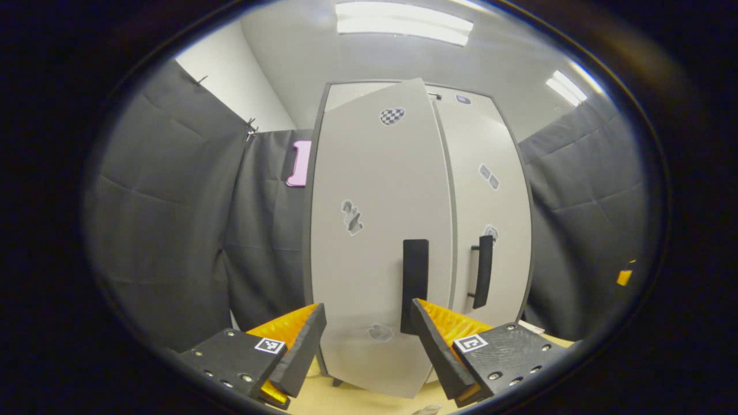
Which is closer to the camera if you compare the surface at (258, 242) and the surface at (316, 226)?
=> surface at (316, 226)
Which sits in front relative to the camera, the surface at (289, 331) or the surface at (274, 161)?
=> surface at (289, 331)
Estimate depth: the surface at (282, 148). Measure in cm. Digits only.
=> 108.0
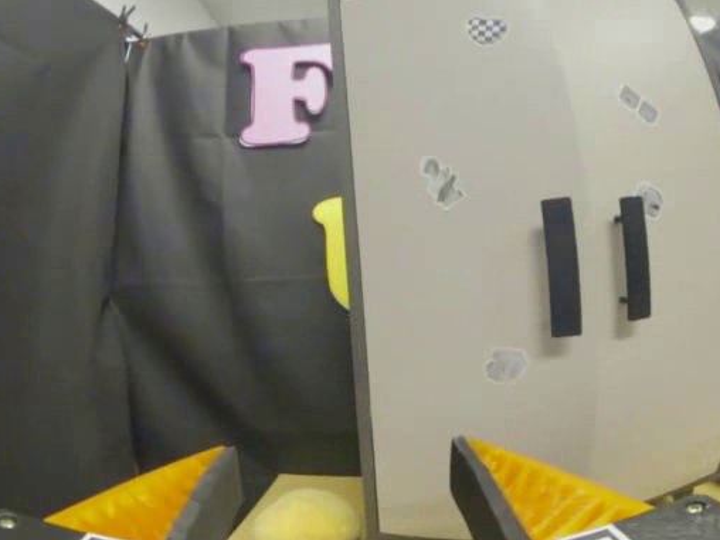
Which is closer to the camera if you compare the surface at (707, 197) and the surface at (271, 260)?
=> surface at (707, 197)
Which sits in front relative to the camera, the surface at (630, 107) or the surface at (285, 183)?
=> surface at (630, 107)
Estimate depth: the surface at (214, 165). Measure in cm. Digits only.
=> 115.6
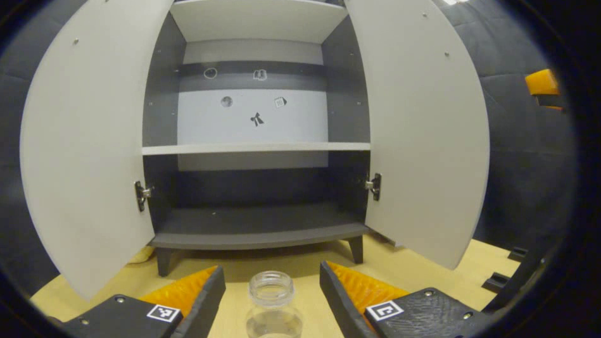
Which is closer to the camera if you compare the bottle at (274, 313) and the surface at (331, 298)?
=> surface at (331, 298)
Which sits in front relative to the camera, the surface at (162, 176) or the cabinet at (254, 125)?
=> surface at (162, 176)
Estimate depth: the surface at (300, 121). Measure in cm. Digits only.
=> 69.3
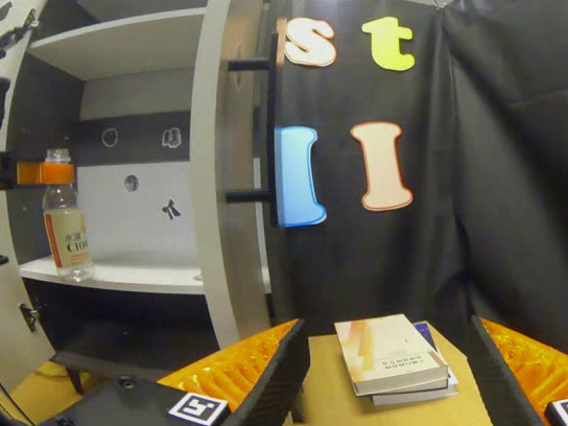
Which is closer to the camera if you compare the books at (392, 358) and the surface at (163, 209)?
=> books at (392, 358)
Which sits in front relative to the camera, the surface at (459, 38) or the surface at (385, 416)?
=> surface at (385, 416)
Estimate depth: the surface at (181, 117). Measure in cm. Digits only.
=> 75.4
